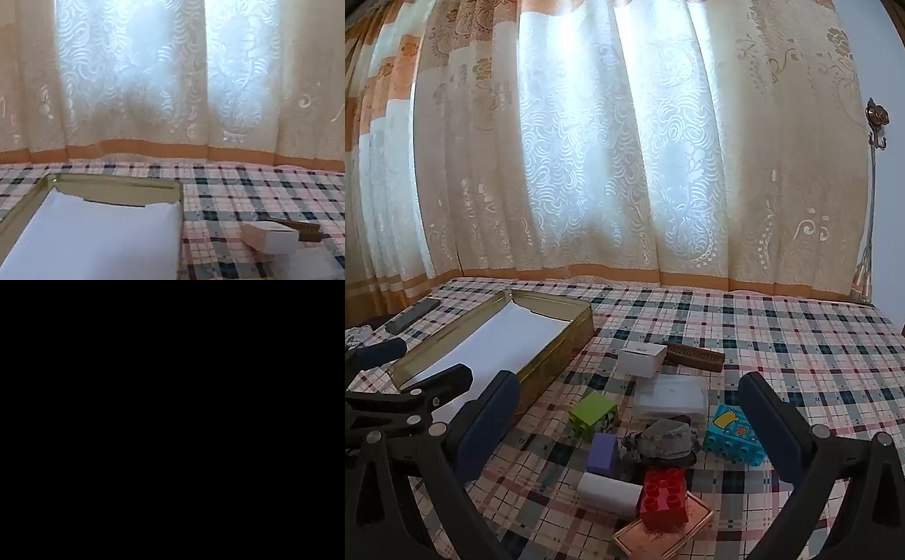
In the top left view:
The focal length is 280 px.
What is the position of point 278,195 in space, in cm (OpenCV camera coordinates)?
(18.5, 8.9, 45.1)

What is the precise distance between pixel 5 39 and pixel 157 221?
1.427ft

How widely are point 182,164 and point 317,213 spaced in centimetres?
26.7

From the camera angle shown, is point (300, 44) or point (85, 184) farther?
point (300, 44)

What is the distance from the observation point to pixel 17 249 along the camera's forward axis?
264 mm

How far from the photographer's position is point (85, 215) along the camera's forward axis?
0.344 meters

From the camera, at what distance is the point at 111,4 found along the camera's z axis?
18.44 inches

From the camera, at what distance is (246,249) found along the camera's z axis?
31.0cm

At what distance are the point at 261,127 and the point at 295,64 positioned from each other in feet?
0.488

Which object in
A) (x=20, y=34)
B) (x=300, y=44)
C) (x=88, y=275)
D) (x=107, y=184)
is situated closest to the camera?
(x=88, y=275)

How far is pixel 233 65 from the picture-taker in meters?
0.492

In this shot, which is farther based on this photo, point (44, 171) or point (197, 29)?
point (44, 171)

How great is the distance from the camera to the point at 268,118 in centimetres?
52.7

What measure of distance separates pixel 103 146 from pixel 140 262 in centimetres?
31.6

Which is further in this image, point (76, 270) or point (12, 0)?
point (12, 0)

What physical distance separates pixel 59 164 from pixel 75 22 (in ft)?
0.902

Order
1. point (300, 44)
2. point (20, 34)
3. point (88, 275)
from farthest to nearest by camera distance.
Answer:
point (300, 44), point (20, 34), point (88, 275)

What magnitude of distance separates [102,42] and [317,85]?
16.62 inches

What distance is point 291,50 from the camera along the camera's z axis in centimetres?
48.9

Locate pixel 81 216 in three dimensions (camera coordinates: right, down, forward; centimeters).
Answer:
(-12.2, 9.8, 34.3)

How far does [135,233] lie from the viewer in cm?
32.0

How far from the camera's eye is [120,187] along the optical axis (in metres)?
0.374

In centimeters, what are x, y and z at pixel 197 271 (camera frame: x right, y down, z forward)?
(2.9, 13.9, 27.0)
